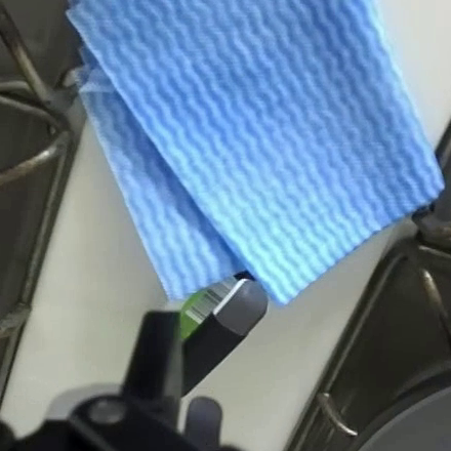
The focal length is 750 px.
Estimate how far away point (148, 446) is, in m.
0.108
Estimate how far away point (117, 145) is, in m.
0.359
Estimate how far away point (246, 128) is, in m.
0.357
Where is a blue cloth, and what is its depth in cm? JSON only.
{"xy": [245, 96], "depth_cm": 35.4}
